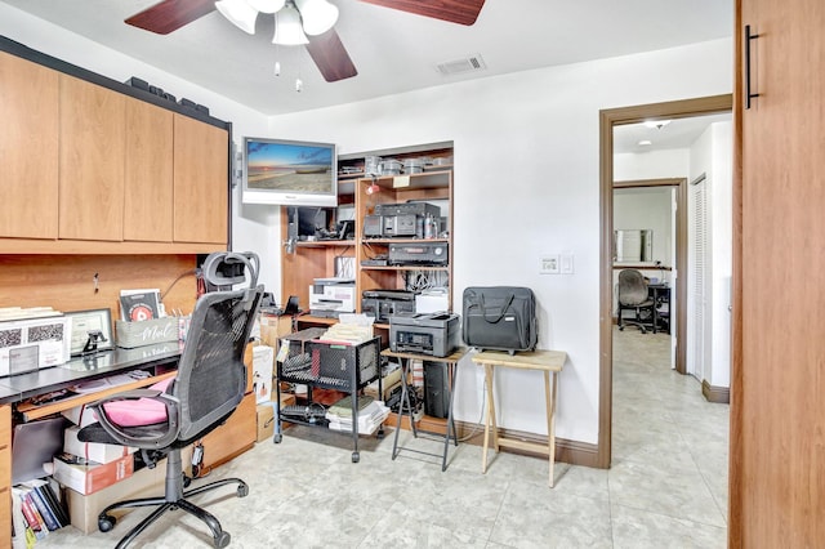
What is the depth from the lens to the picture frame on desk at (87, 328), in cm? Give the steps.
Edge pixels: (70, 334), (112, 328)
Physical size parallel to the image plane ≈ 24.1 cm
Apparent size = √((112 − 70)² + (334 − 328)²) = 42 px
Focal length ≈ 410 px
Distance from the camera = focal length × physical size ÷ apparent size = 410 × 24.1 ÷ 42 = 235.3 cm
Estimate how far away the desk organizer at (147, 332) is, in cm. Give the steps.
Edge pixels: (114, 335), (179, 330)
Physical size parallel to the image plane ≈ 39.0 cm
Apparent size = √((179 − 114)² + (335 − 330)²) = 65 px
Distance from the camera = focal length × physical size ÷ apparent size = 410 × 39.0 ÷ 65 = 246.0 cm
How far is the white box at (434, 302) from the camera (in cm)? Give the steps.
Edge pixels: (415, 303), (448, 303)
Physical size parallel to the image plane ≈ 24.9 cm
Apparent size = 448 − 415 = 33 px
Distance from the camera = focal length × physical size ÷ apparent size = 410 × 24.9 ÷ 33 = 309.4 cm
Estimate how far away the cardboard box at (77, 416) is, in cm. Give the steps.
Edge pixels: (66, 419), (94, 410)
Physical size parallel to the image plane ≈ 14.4 cm
Apparent size = √((94 − 66)² + (419 − 410)²) = 29 px
Distance from the camera = focal length × physical size ÷ apparent size = 410 × 14.4 ÷ 29 = 203.6 cm
